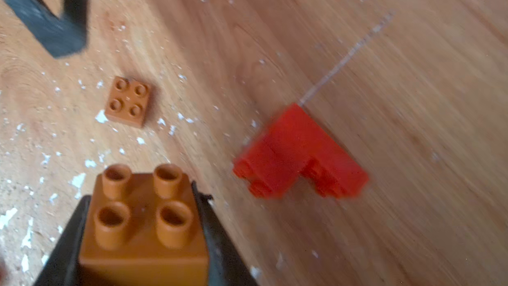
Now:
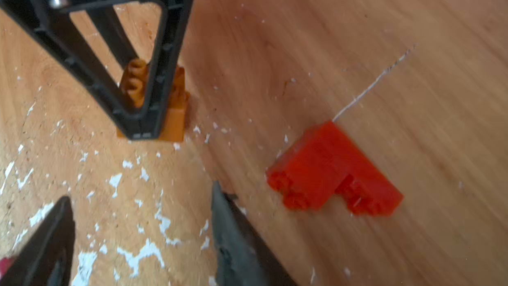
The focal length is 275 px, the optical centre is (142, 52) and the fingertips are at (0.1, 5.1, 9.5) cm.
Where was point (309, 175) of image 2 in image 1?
[270, 162]
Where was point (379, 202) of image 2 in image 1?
[343, 184]
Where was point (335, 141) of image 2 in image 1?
[299, 124]
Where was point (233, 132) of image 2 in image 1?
[199, 121]
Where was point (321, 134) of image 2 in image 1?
[285, 117]
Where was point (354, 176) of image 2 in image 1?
[317, 159]
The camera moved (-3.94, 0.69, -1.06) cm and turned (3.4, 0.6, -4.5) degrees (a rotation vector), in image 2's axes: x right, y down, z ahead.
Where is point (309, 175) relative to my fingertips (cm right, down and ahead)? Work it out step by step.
Same point in image 1: (270, 162)
Lens distortion: small
Corrected for the turn = (270, 162) rotated by (-3.4, -0.6, 4.5) degrees = (260, 191)
Parallax in x = 260 - 309 = -49 px
Pixels from centre = 260 - 142 = 118 px
Depth = (focal length * move right - pixels from centre * move ahead) / parallax = (275 * (-3.94) - 118 * (-1.06)) / (-49) = (-1083.5 - (-125.08)) / (-49) = -958.42 / (-49) = 19.6 cm
Right of the camera ≈ 12.0 cm
Down from the camera ≈ 8.1 cm
Offset = (right, down, depth) - fingertips = (12.0, 8.1, 19.6) - (0.1, 5.1, 9.5) = (11.9, 3.0, 10.1) cm
Would closing now pinch that exact spot? no
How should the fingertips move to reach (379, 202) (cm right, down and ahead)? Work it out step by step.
Same point in image 1: (343, 184)
Lens distortion: small
Corrected for the turn = (343, 184) rotated by (-3.4, -0.6, 4.5) degrees = (333, 219)
Parallax in x = 333 - 379 = -46 px
Pixels from centre = 333 - 142 = 191 px
Depth = (focal length * move right - pixels from centre * move ahead) / parallax = (275 * (-3.94) - 191 * (-1.06)) / (-46) = (-1083.5 - (-202.46)) / (-46) = -881.04 / (-46) = 19.2 cm
Right of the camera ≈ 16.6 cm
Down from the camera ≈ 9.8 cm
Offset = (right, down, depth) - fingertips = (16.6, 9.8, 19.2) - (0.1, 5.1, 9.5) = (16.5, 4.7, 9.7) cm
Would closing now pinch that exact spot? no
